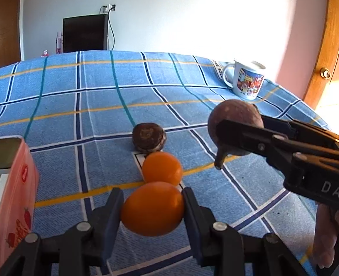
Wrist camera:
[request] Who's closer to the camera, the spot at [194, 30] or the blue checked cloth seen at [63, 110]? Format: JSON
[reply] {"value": "blue checked cloth seen at [63, 110]"}
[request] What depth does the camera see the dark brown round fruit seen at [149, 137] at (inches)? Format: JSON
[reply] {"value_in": 7.8}
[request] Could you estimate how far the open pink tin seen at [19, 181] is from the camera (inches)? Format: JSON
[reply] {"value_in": 3.9}
